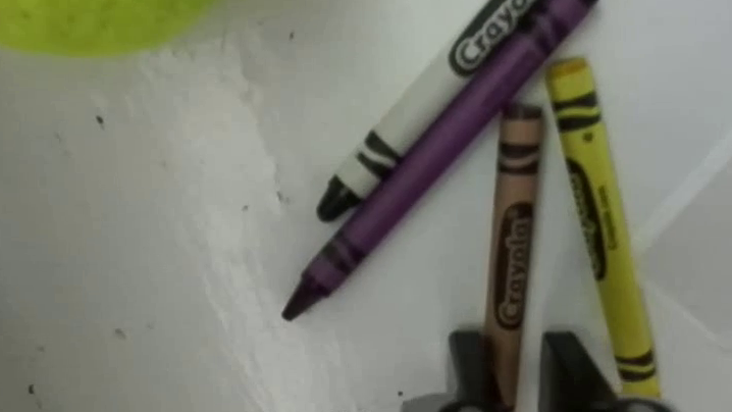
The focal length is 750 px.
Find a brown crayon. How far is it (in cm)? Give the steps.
Location: (521, 116)
Endpoints: (496, 383), (524, 104)
Span in pixels = √((524 − 496)² + (383 − 104)²) = 280 px
Real span ≈ 6.0 cm
Distance from the camera = focal length × real span / span in pixels = 750 × 6.0 / 280 = 16.1 cm
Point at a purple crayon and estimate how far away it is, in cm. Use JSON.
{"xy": [566, 4], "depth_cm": 14.1}
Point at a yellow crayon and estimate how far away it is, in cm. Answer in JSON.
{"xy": [570, 81], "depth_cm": 14.7}
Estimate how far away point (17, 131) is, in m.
0.15
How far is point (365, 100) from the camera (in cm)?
15.1
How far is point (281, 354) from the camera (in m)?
0.17
